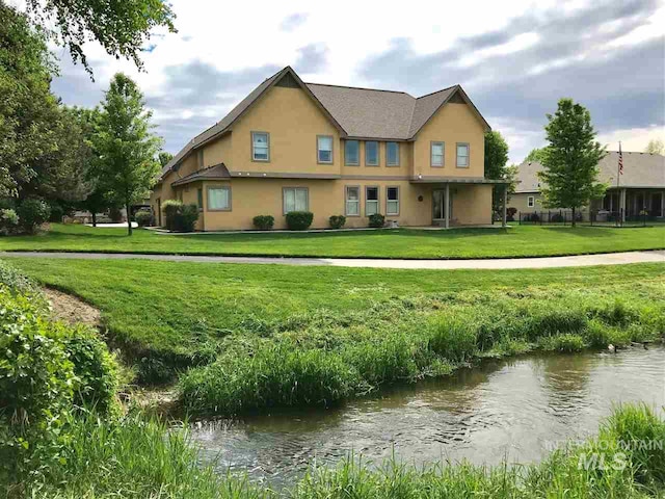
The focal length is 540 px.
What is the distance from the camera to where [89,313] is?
29.5 feet

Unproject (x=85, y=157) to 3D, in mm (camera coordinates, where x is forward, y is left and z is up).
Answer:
(32125, 14705, 5480)

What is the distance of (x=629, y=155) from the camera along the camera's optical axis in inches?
1957

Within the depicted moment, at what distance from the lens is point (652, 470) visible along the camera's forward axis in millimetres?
4801

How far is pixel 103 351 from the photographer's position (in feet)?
19.4

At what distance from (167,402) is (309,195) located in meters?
23.1

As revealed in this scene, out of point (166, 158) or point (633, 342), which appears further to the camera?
point (166, 158)

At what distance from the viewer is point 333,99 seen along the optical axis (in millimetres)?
33281

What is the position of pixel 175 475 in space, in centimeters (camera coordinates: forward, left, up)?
(425, 124, -178)

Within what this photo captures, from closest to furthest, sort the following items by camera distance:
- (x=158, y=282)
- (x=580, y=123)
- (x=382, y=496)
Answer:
(x=382, y=496) → (x=158, y=282) → (x=580, y=123)

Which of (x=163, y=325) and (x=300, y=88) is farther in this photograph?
(x=300, y=88)

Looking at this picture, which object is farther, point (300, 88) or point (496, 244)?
point (300, 88)

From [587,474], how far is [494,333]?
6127 millimetres

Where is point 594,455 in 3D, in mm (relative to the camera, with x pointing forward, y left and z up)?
(4914, -2391, -1880)

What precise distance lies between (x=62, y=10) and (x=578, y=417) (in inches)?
437

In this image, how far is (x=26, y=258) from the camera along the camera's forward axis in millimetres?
12961

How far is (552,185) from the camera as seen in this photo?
36.1 m

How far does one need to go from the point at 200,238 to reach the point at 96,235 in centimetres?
564

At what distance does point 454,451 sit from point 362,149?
26.7 m

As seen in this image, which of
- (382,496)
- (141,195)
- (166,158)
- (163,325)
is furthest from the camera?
(166,158)

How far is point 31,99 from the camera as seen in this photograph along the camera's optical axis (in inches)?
656

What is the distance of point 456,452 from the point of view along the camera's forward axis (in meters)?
5.89

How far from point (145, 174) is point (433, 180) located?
16037 mm
